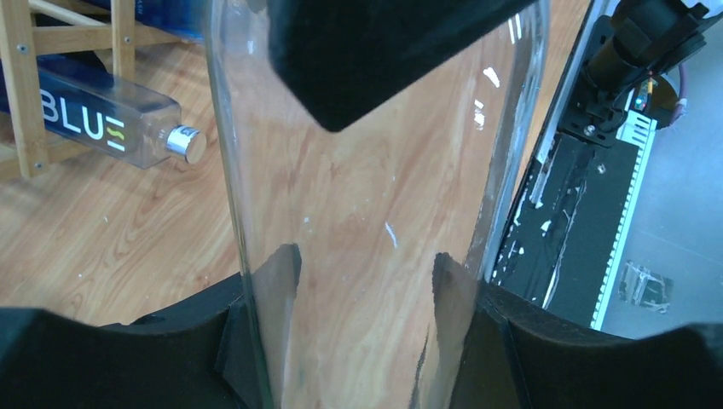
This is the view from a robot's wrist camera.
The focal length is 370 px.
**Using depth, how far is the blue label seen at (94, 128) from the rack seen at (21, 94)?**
5.5 centimeters

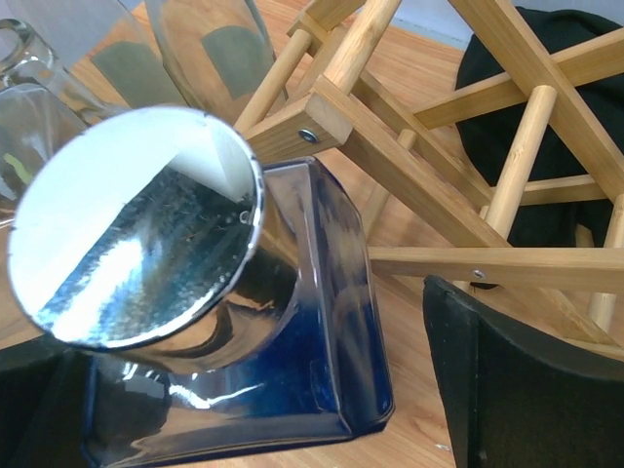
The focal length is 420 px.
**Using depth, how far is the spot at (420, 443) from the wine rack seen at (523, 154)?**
22.0 centimeters

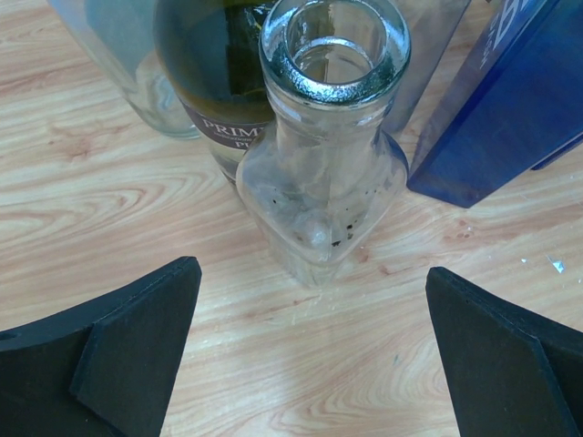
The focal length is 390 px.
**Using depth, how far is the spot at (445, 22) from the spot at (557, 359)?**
18.8 centimeters

